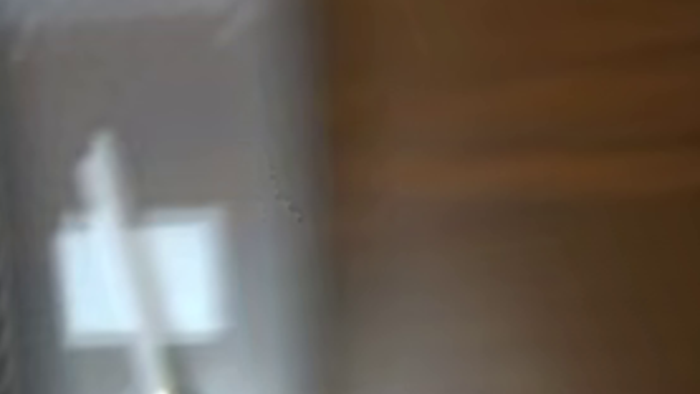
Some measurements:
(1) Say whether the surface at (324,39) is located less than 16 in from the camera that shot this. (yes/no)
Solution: yes
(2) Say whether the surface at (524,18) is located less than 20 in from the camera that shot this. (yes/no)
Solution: yes
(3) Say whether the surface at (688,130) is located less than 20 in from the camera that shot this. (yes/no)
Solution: yes
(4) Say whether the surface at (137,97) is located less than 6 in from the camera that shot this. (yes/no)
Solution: no
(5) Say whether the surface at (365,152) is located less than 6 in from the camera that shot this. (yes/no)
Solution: no
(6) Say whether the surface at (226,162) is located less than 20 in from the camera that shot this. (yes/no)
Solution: yes
